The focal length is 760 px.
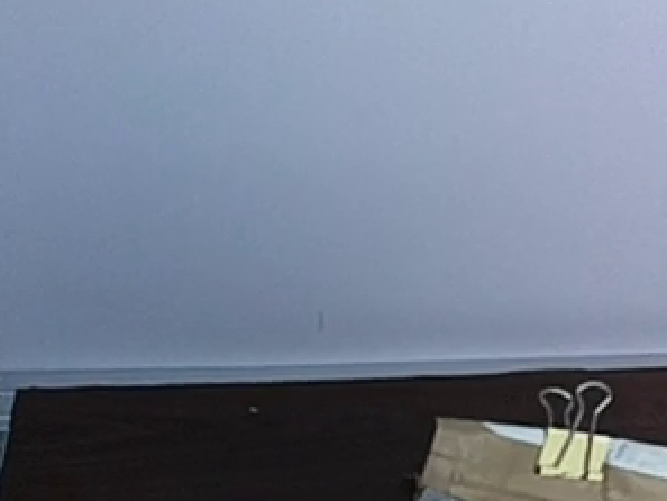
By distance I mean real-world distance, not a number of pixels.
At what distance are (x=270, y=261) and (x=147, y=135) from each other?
0.145 metres

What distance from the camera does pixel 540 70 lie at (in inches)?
21.82

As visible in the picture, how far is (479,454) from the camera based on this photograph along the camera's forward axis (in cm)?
24.1

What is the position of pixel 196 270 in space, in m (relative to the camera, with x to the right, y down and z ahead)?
(-0.110, 0.015, 0.605)

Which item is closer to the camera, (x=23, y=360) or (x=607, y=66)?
(x=607, y=66)

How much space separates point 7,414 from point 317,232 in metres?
0.298

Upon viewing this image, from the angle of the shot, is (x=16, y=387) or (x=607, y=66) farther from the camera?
(x=16, y=387)

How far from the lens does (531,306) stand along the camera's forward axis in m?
0.674

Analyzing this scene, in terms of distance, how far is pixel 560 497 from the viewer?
0.238m

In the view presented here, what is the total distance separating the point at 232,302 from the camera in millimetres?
626

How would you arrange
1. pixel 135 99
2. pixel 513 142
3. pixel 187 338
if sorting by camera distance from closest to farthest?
pixel 135 99, pixel 513 142, pixel 187 338

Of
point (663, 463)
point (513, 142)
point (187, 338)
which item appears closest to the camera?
point (663, 463)

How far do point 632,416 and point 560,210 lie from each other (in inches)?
7.85

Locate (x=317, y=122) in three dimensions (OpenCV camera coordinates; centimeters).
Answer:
(-1.2, -9.4, 55.4)

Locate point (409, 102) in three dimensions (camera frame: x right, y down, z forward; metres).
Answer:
(0.056, -0.111, 0.555)

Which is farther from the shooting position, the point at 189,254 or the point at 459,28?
the point at 189,254

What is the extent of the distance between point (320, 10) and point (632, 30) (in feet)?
0.793

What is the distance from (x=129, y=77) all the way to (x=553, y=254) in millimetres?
382

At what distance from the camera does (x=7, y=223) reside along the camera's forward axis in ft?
1.816

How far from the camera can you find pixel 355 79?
54.0 centimetres

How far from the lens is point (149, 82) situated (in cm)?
51.8

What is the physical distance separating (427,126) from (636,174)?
19.6cm

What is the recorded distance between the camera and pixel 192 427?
22.82 inches
